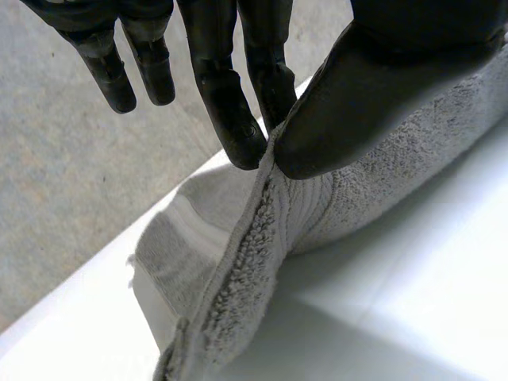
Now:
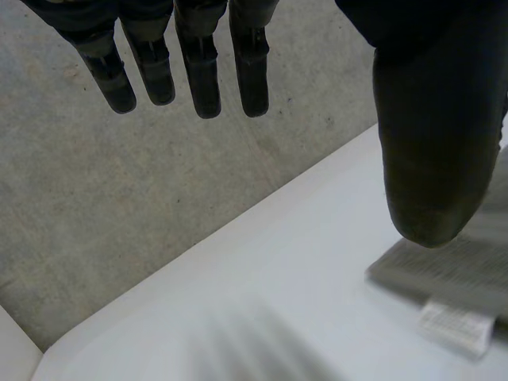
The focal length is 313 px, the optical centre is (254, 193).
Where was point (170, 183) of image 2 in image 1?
[91, 160]
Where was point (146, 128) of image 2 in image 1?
[52, 100]
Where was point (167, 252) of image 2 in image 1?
[100, 237]
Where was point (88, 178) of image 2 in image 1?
out of view
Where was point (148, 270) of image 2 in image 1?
[80, 259]
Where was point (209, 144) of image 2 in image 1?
[131, 114]
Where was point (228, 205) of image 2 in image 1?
[162, 179]
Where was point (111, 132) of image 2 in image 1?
[6, 105]
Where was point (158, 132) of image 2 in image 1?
[68, 103]
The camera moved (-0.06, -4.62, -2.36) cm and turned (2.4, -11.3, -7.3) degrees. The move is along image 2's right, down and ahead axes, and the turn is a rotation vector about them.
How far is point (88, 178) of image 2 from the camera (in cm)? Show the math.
Same point in image 1: out of view, so can't triangulate
Depth ≈ 59.4 cm
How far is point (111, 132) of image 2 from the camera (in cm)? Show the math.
Same point in image 1: (6, 105)
Lens distortion: small
Without the rotation = (6, 105) rotated by (-2.4, 11.3, 7.3) degrees = (106, 105)
Shift in y = 105 − 132 = -27 px
Pixels from centre = 105 − 193 = -88 px
Depth = (focal length × move down − pixels from centre × move ahead) ÷ shift = (313 × (-4.62) − (-88) × (-2.36)) ÷ (-27) = (-1446.06 − 207.68) ÷ (-27) = -1653.74 ÷ (-27) = 61.2 cm
